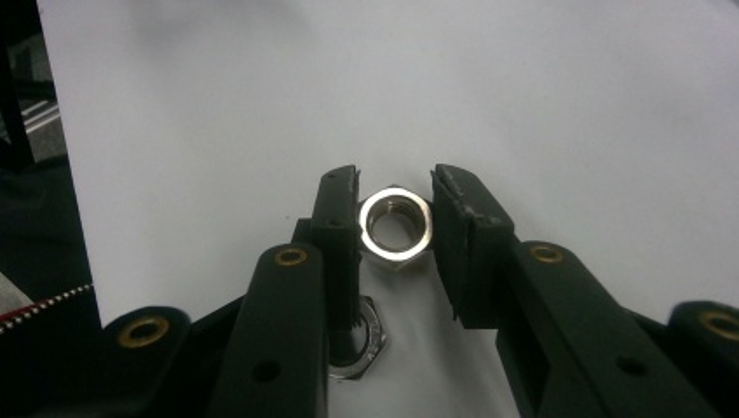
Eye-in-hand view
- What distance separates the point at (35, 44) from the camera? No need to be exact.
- 1.01 m
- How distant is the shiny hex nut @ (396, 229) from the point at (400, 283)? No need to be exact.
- 0.02 m
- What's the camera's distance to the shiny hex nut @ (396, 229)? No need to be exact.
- 0.10 m
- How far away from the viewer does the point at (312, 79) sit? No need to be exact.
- 0.14 m
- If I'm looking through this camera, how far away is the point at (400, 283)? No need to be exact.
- 0.11 m
